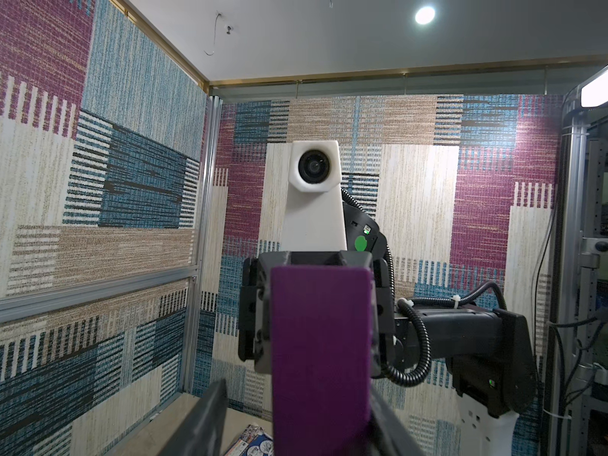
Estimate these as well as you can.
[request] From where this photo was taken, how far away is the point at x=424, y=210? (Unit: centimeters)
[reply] 73.0 centimeters
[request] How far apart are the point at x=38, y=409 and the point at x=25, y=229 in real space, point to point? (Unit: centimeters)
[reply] 33.2 centimeters
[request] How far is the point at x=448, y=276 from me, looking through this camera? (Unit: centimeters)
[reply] 72.0 centimeters
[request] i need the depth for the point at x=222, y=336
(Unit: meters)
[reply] 0.868 meters
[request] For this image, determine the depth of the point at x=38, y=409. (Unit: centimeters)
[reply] 47.5 centimeters
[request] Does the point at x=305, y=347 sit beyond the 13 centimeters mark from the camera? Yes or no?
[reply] no
